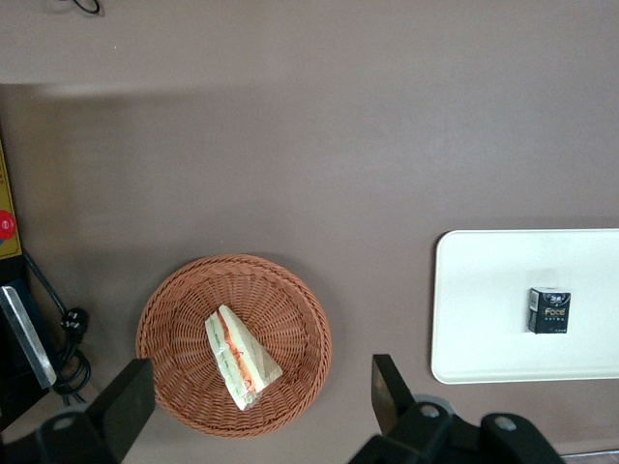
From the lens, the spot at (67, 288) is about 0.588 meters away.
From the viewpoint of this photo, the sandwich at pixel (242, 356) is 0.522 meters away.
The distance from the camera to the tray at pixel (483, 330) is 0.633 meters.
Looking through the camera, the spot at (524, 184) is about 0.602 meters away.
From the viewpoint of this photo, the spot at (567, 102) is 0.587 meters away.
